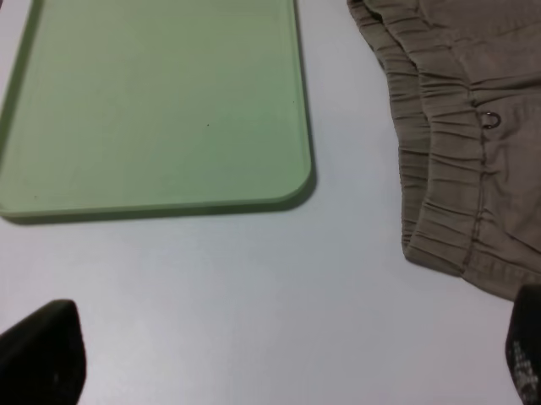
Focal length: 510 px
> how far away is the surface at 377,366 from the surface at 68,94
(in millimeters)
~347mm
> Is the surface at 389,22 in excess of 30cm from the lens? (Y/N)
Y
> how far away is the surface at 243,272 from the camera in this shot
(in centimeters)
~37.3cm
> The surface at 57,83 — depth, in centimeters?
~47.2cm
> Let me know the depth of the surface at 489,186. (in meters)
~0.384m
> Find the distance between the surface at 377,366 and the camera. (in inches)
~13.3in
